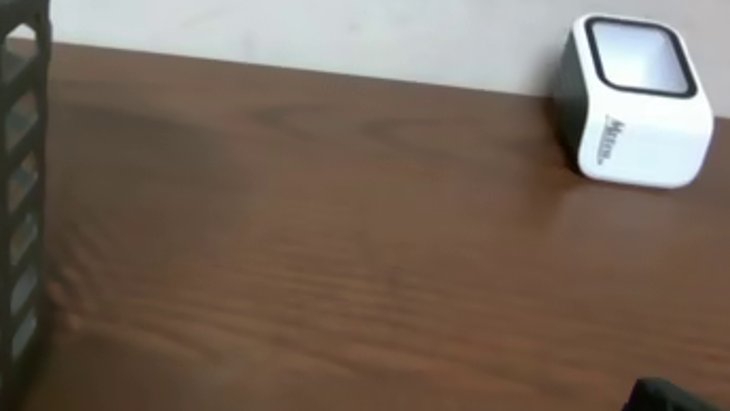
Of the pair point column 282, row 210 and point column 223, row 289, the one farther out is point column 282, row 210.
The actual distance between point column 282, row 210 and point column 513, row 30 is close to 0.292m.
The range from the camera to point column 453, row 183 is 0.483m.
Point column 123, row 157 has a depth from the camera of 0.440m.
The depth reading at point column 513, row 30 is 0.598m.
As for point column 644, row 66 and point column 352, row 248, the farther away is point column 644, row 66.
